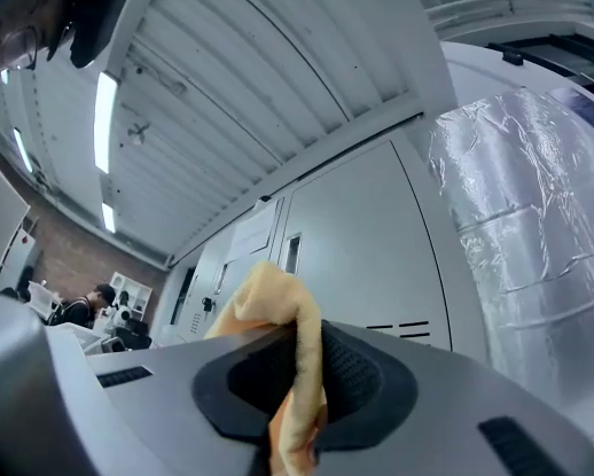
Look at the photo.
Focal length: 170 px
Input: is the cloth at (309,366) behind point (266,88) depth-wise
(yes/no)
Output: no
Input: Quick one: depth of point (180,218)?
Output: about 265.9 cm
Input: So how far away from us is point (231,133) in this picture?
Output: about 139.4 cm
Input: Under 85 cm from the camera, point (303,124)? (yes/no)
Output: no
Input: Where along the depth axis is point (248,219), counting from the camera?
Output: about 56.7 cm
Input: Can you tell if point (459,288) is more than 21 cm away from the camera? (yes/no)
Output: no
